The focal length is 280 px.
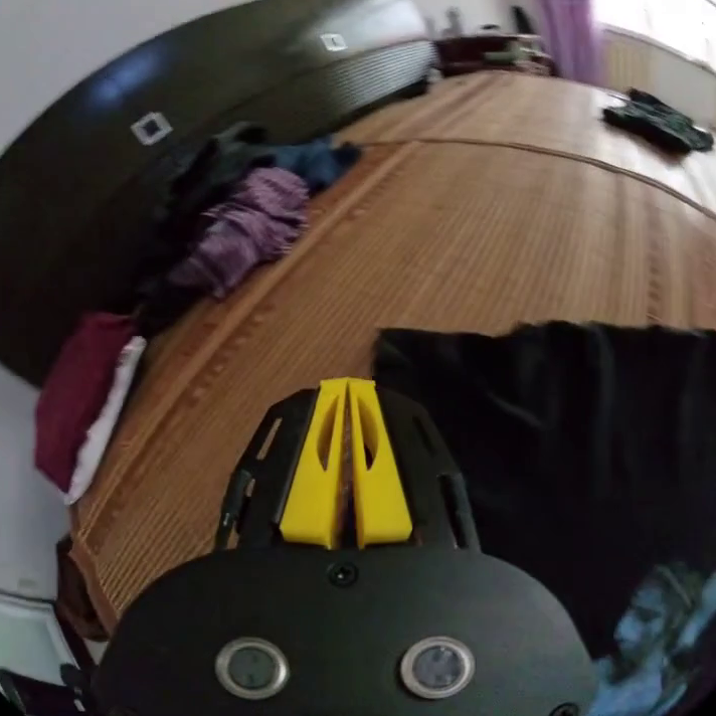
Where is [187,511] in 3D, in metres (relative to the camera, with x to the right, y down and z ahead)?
(-0.219, 0.202, 0.296)

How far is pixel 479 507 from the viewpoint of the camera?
221mm

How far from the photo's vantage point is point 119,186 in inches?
20.92

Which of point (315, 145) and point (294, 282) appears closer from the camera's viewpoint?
point (294, 282)

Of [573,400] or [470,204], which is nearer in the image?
[573,400]

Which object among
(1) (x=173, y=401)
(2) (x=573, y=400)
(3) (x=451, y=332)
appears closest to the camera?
(2) (x=573, y=400)

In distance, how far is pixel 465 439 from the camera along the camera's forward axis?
253mm

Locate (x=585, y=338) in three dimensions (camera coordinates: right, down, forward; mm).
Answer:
(247, -19, 249)

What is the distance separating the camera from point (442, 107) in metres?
0.726

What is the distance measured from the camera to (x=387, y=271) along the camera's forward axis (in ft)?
1.274

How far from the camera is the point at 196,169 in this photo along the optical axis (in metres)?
0.470

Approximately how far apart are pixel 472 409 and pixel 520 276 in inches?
7.40

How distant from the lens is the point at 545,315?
28.4cm

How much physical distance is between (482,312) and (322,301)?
217 mm

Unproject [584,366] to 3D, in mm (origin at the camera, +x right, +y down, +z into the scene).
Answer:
(235, 11, 239)

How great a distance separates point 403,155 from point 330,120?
0.638 m

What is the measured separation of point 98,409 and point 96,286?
48.1 centimetres

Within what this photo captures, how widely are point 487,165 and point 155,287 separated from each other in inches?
32.15

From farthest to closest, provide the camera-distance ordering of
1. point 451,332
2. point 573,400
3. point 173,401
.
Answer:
1. point 173,401
2. point 451,332
3. point 573,400

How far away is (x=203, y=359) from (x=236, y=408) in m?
0.132

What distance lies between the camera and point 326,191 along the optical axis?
571mm

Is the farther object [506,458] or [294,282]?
[294,282]

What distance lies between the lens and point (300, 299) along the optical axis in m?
0.415
